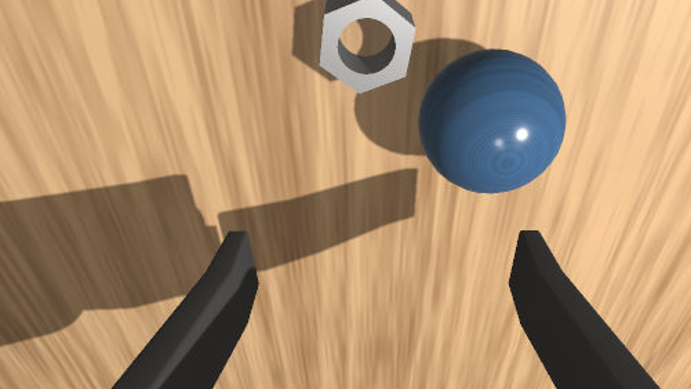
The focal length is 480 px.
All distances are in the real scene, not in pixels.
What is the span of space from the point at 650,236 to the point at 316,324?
157 millimetres

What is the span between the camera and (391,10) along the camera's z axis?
0.418ft

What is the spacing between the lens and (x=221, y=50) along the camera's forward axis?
150 millimetres

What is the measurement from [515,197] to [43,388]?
264 mm

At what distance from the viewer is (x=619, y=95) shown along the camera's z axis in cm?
15.7

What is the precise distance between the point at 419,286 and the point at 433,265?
0.014 m

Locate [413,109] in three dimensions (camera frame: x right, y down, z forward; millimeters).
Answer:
(23, -29, 162)

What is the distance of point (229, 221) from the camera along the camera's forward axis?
0.194m

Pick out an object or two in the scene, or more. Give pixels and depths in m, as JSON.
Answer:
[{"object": "nut", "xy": [371, 65], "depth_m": 0.144}, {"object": "ball", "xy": [491, 120], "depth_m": 0.119}]

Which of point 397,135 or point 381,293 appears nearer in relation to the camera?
point 397,135

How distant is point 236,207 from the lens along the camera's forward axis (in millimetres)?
190

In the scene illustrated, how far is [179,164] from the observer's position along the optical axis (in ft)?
0.581

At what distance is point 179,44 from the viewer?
14.9 cm

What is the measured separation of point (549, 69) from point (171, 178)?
0.457 feet

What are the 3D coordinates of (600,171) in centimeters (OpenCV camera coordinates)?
(9.8, -0.9, 17.7)

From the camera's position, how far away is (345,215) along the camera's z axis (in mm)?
192
